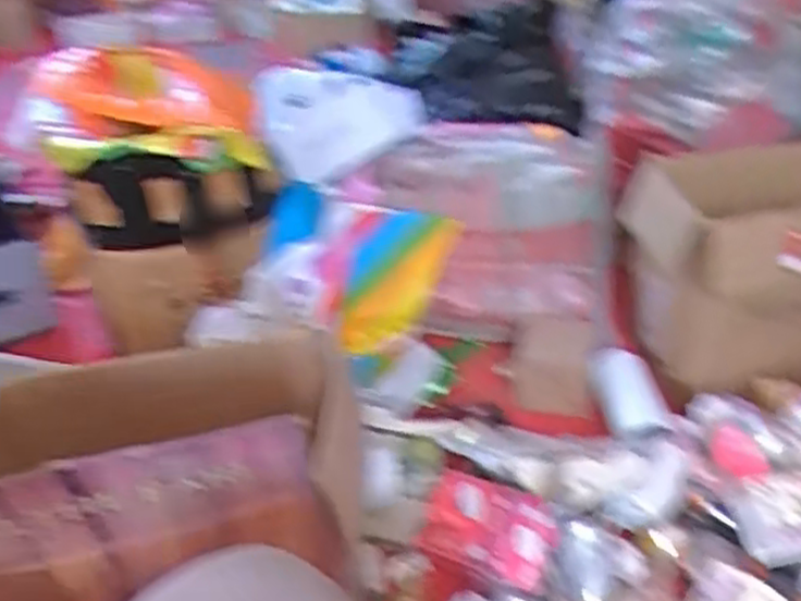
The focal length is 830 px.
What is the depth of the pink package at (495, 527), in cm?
97.6
